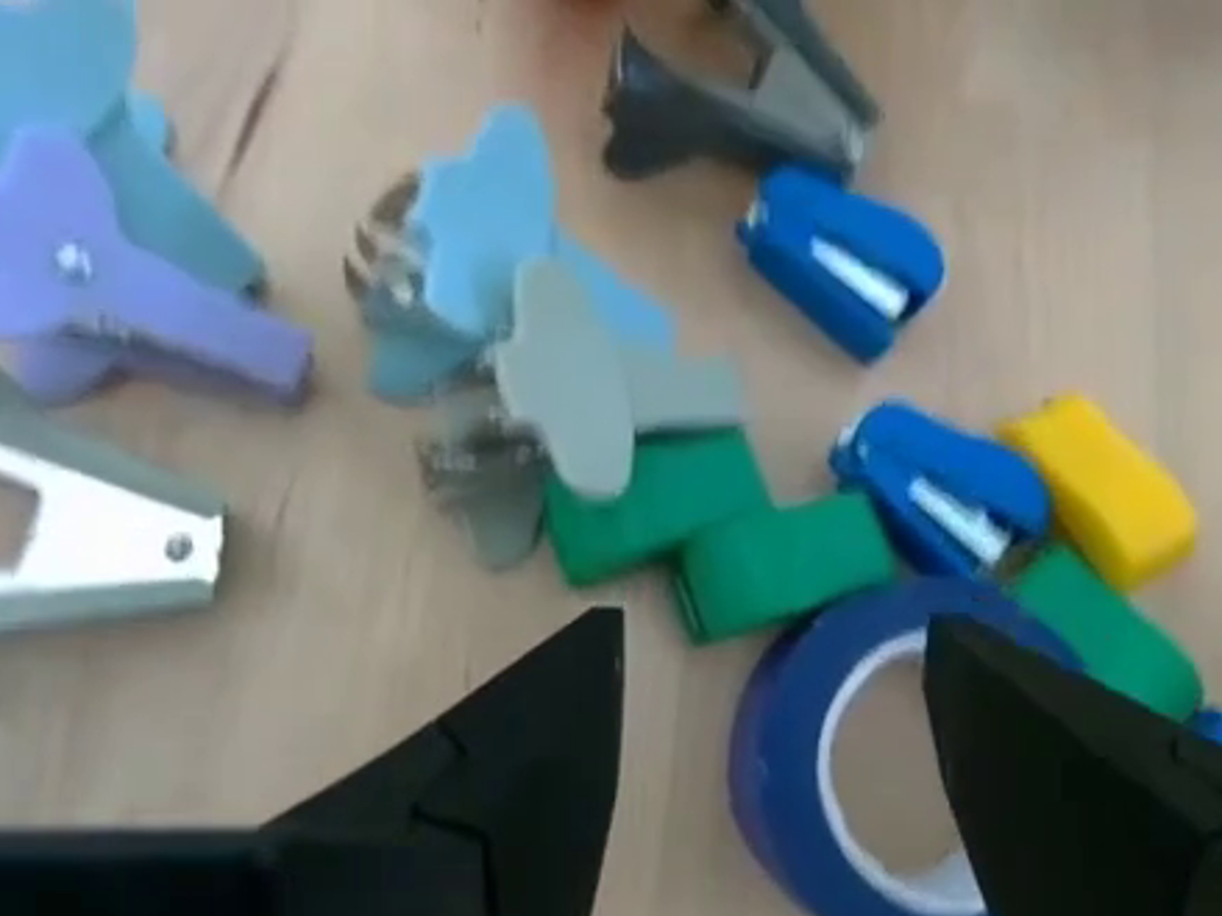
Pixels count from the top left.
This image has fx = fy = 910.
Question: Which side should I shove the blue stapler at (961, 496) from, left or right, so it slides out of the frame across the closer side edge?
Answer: Left

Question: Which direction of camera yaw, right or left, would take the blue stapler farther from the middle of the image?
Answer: Left

